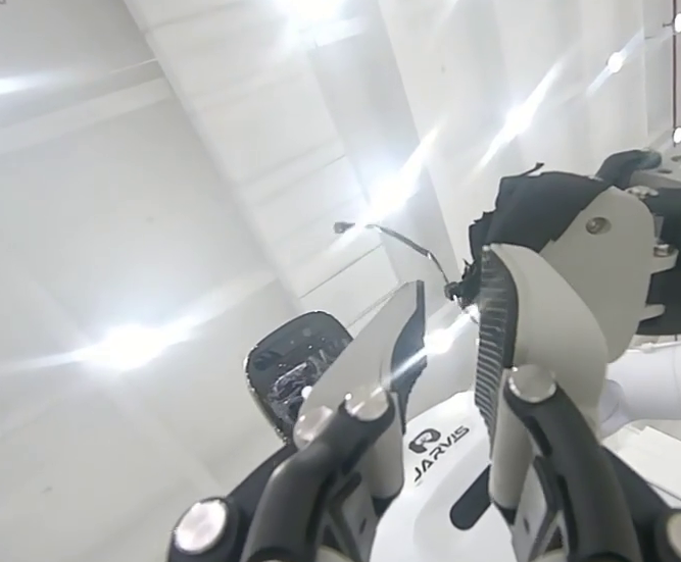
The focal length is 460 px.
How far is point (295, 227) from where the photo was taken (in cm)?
270.2

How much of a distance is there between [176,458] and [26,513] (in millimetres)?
648

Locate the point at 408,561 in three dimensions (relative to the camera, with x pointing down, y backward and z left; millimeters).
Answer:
(207, -332, -53)

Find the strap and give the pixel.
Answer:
(404, 244)

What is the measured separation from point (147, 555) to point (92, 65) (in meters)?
2.608

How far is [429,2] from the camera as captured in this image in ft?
9.233

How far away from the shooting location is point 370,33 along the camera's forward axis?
8.891 ft

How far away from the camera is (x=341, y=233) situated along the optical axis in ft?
9.448

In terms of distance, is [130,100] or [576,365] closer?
[576,365]

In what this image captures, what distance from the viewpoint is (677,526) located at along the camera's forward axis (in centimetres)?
6.3

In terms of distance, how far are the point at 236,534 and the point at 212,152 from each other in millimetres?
2448

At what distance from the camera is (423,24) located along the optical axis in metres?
2.842

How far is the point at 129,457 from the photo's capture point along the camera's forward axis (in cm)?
282.5

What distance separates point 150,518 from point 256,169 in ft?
6.928

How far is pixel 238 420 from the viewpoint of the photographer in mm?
3103

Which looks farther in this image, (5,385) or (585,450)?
(5,385)

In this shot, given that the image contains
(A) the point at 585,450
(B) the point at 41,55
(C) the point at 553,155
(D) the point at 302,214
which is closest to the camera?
(A) the point at 585,450

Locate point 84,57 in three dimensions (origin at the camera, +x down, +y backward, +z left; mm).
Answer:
(-976, -2294, 1060)
